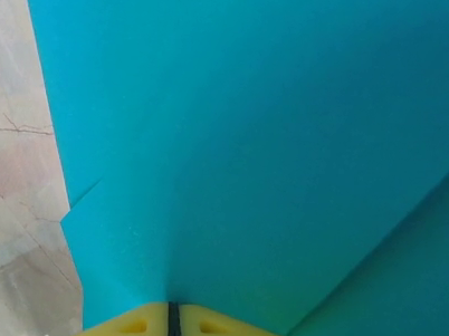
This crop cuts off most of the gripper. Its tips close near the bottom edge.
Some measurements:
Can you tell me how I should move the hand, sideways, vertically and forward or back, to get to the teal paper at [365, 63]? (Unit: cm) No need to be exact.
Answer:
right 2 cm / up 6 cm / back 2 cm
